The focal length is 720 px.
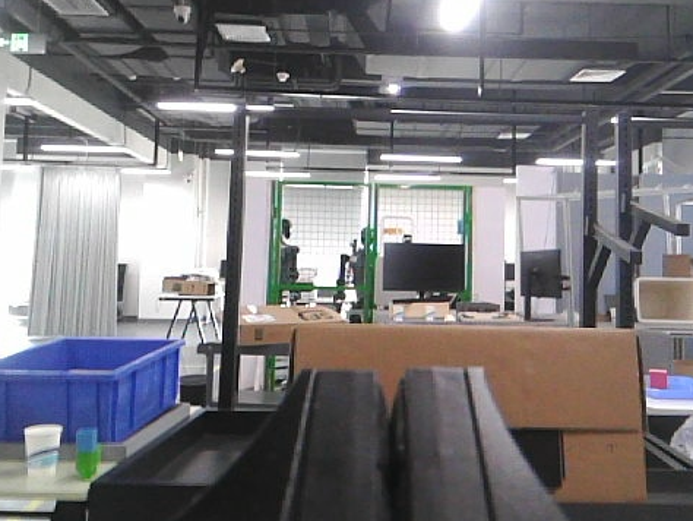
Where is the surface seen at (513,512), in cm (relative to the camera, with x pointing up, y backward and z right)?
(-2.7, -7.8, 1.8)

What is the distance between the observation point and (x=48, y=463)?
1.38 m

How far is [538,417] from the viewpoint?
952 mm

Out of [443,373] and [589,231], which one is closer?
[443,373]

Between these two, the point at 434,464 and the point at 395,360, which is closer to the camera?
the point at 434,464

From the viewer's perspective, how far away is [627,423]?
95.0 centimetres

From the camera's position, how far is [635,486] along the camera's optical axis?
3.106 ft

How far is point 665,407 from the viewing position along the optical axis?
1957 millimetres

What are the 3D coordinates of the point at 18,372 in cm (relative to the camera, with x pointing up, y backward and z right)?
(-22.1, -150.2, -65.4)

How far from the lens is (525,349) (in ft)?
3.16

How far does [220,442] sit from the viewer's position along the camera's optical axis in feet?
5.53

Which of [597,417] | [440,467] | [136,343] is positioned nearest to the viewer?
[440,467]

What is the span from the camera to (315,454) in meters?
0.09

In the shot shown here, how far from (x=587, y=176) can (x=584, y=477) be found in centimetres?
129.6

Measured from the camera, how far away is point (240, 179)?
1913 millimetres

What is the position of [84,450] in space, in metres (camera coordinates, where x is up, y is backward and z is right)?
(-0.339, -1.360, -0.472)

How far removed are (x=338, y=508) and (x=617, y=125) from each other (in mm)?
1973

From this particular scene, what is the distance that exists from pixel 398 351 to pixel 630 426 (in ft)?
1.04

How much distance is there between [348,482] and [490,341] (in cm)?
90.5

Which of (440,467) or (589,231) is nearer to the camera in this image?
(440,467)

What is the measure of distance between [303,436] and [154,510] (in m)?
1.28

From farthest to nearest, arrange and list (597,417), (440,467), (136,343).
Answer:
(136,343) > (597,417) > (440,467)
